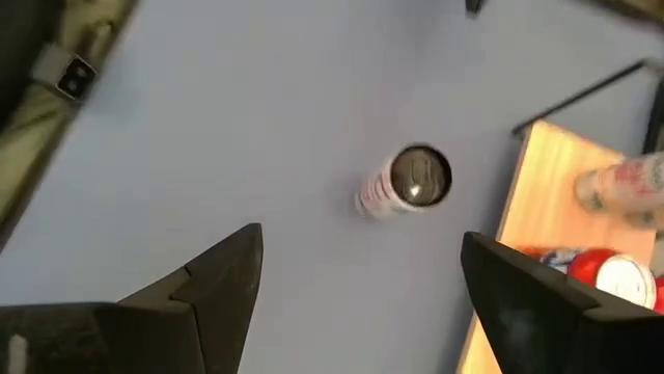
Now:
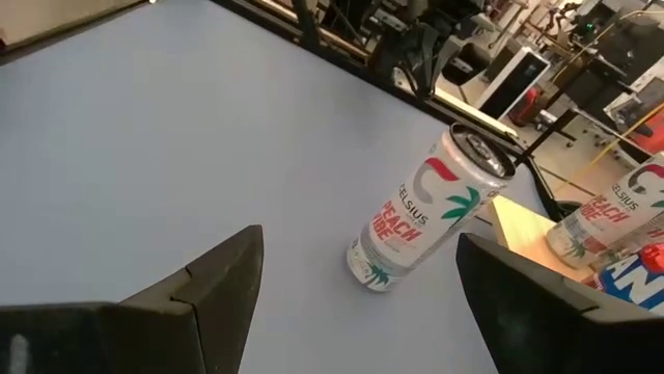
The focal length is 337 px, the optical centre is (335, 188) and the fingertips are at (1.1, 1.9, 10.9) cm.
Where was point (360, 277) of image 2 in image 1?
[367, 209]
